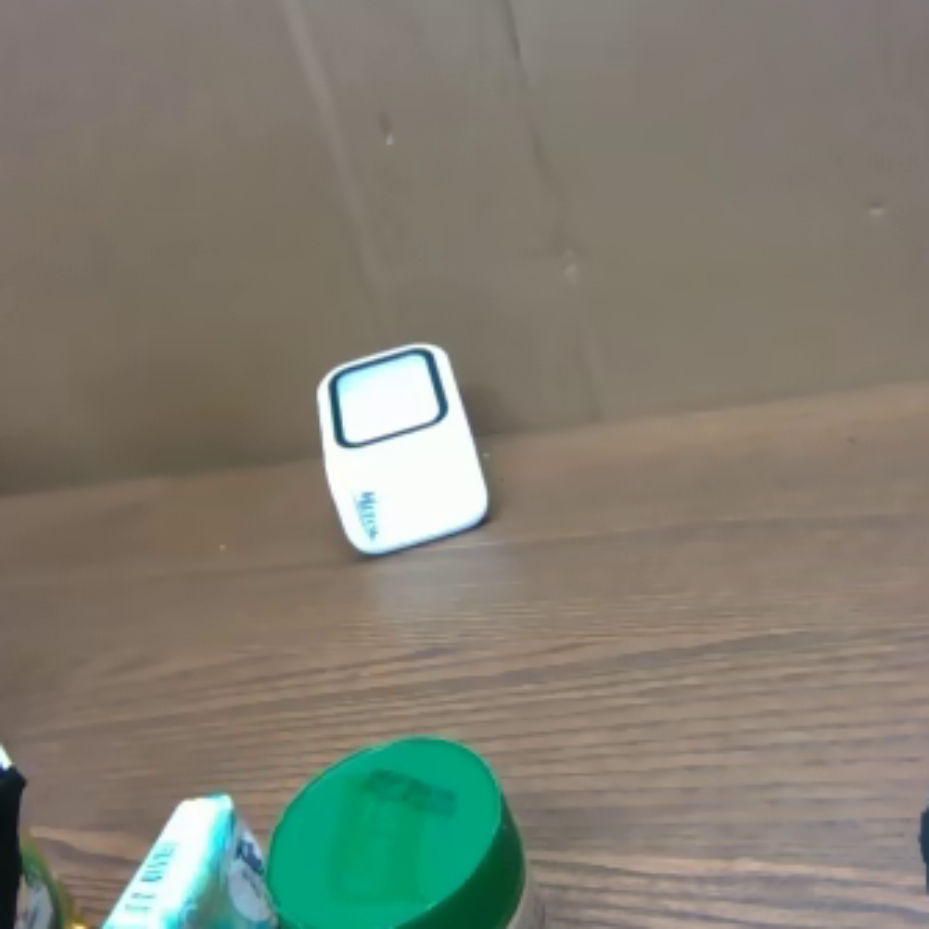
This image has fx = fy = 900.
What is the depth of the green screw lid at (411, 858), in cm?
23.8
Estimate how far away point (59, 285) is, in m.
0.746
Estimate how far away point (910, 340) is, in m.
0.574
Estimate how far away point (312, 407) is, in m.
0.727
